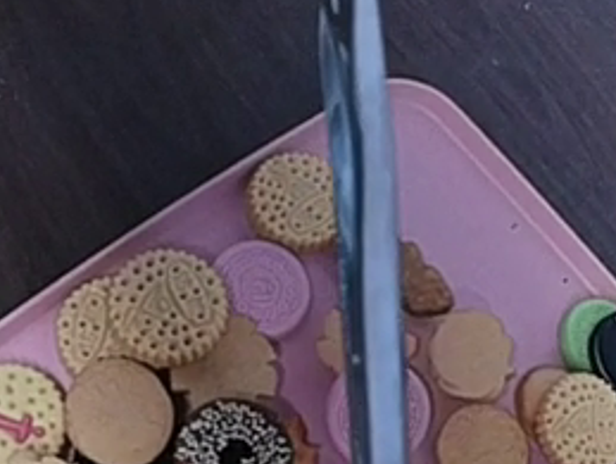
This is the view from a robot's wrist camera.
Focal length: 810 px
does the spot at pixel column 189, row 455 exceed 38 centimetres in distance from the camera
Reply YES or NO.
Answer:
NO
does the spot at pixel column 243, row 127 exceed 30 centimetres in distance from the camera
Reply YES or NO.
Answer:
YES
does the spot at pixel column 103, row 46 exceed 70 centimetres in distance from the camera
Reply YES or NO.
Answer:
NO
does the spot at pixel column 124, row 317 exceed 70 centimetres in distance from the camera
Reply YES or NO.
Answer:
NO
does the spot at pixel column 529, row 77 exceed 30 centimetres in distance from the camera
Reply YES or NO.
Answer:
YES
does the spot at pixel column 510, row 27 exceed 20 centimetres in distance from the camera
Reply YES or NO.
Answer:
YES
